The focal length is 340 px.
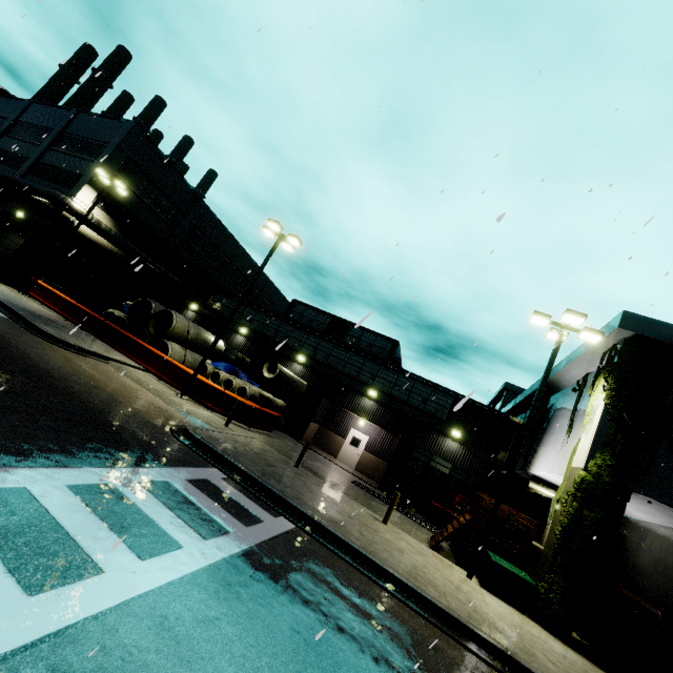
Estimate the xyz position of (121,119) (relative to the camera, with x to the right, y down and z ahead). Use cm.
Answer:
(-1700, -1716, 2659)

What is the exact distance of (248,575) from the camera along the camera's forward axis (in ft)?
17.6

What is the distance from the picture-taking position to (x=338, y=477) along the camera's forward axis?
58.1ft

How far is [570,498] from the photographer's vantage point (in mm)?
11078

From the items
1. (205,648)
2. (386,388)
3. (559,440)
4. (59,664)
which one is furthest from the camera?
(386,388)

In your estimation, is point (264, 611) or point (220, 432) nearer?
point (264, 611)

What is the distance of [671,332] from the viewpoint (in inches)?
450

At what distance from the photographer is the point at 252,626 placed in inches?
171

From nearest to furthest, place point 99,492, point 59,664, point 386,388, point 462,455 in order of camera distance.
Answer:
point 59,664 < point 99,492 < point 462,455 < point 386,388

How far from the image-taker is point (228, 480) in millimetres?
9133

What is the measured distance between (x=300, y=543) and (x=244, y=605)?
10.3ft

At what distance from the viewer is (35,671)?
8.70 ft

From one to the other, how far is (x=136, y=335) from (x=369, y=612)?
2176cm

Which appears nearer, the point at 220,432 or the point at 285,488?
the point at 285,488

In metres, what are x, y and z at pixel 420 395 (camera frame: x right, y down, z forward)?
(5.68, 4.03, 22.84)

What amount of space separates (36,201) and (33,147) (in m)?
7.36

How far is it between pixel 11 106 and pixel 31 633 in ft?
161

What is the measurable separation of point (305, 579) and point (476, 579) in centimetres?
855

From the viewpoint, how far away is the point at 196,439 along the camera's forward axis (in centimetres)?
1041

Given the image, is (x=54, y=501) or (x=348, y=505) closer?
(x=54, y=501)

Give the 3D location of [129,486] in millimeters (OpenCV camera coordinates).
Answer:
(-3756, 2724, 6117)

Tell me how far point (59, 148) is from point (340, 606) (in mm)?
37971

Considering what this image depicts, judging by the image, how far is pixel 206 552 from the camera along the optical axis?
17.6ft
